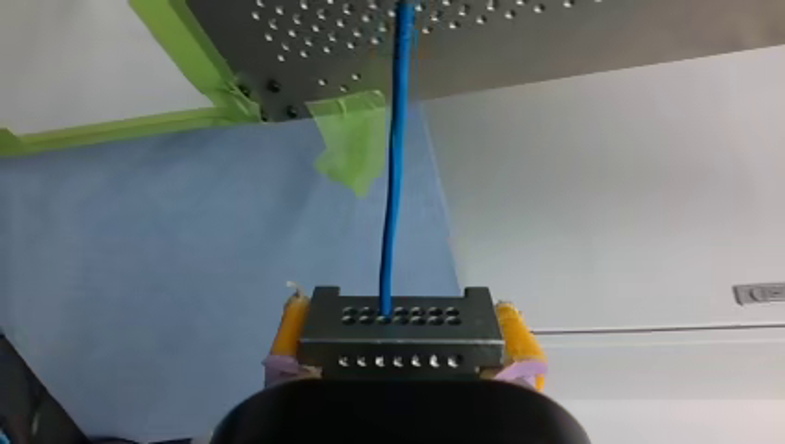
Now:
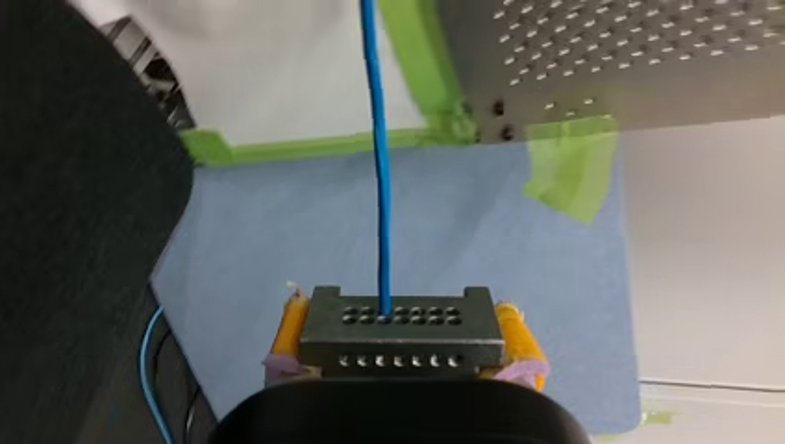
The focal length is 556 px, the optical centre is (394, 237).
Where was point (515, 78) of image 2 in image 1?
[280, 55]
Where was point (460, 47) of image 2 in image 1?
[215, 25]
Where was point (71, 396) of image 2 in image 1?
out of view
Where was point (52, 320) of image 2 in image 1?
out of view
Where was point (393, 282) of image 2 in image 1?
[228, 264]
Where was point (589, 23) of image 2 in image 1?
[329, 1]
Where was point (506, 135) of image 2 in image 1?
[291, 113]
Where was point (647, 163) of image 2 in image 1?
[451, 131]
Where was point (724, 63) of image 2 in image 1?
[462, 37]
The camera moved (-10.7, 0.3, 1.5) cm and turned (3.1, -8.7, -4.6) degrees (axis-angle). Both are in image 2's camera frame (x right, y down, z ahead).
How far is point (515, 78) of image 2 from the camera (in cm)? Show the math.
Same point in image 1: (280, 55)
Lens distortion: small
Corrected for the turn = (280, 55) rotated by (-3.1, 8.7, 4.6) degrees = (380, 86)
Disparity in x = 380 - 515 = -135 px
Pixels from centre = 380 - 394 = -14 px
Depth = (focal length * move right - pixels from centre * move ahead) / disparity = (556 * (-10.7) - (-14) * 1.5) / (-135) = (-5949.2 - (-21)) / (-135) = -5928.2 / (-135) = 43.9 cm
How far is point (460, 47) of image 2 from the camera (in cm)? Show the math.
Same point in image 1: (215, 25)
Lens distortion: small
Corrected for the turn = (215, 25) rotated by (-3.1, 8.7, 4.6) degrees = (322, 56)
Disparity in x = 322 - 460 = -138 px
Pixels from centre = 322 - 394 = -72 px
Depth = (focal length * move right - pixels from centre * move ahead) / disparity = (556 * (-10.7) - (-72) * 1.5) / (-138) = (-5949.2 - (-108)) / (-138) = -5841.2 / (-138) = 42.3 cm
